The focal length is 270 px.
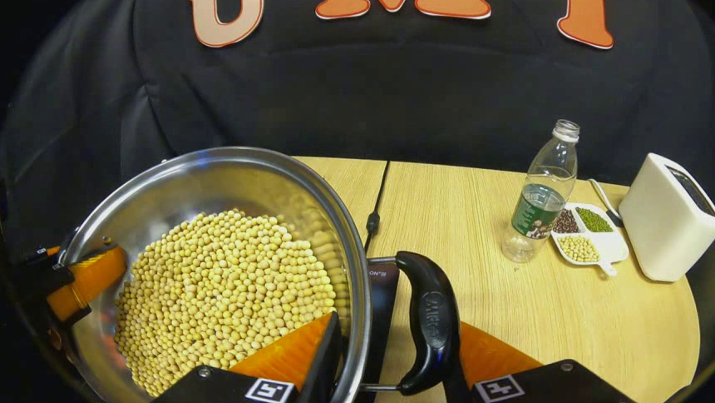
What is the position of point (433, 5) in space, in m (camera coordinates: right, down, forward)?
(0.135, -0.431, 0.366)

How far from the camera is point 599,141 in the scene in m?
0.446

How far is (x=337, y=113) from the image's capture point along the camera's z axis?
59.7 cm

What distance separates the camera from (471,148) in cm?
58.2

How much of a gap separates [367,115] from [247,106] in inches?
12.78

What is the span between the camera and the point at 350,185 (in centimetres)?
52.0

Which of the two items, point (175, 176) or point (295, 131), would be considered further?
point (295, 131)

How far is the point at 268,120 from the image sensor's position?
64.7 centimetres

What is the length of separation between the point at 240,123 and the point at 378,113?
38.8 cm

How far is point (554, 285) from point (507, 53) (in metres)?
0.496

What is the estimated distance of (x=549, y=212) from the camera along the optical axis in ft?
0.827

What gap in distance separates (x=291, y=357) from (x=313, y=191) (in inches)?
3.98

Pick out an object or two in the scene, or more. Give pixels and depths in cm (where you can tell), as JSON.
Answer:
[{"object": "wooden table", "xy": [554, 311], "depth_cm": 24.2}, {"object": "cable", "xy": [374, 216]}, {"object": "pot", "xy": [213, 178], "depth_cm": 20.0}, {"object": "black induction cooktop", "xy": [379, 286]}, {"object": "clear bottle", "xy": [541, 195]}, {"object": "white toaster", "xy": [670, 216]}]

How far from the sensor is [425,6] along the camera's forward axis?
0.372 metres

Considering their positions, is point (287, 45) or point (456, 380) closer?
point (456, 380)

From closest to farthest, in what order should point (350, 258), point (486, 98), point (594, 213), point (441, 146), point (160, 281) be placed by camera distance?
point (350, 258)
point (160, 281)
point (594, 213)
point (486, 98)
point (441, 146)

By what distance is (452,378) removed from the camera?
0.235 feet

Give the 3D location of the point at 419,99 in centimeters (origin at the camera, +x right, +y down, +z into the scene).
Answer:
(13.1, -25.3, 53.1)
